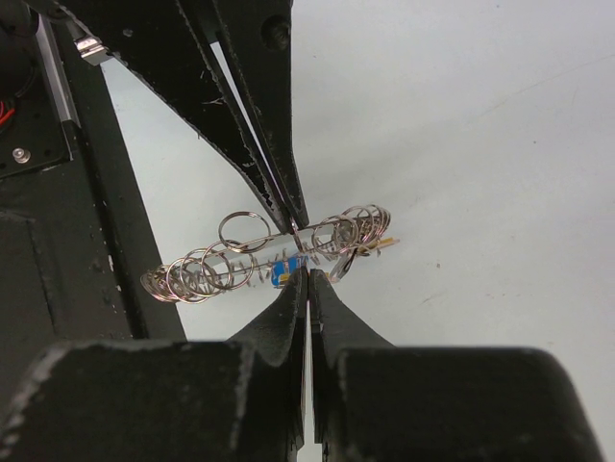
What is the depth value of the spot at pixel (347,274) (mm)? 360 millimeters
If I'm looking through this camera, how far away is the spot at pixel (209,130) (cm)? 11.2 centimeters
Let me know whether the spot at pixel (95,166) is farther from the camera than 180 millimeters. Yes
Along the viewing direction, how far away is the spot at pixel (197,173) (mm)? 366 millimeters
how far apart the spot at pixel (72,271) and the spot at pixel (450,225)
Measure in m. 0.361 meters
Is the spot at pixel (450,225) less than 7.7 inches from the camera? No
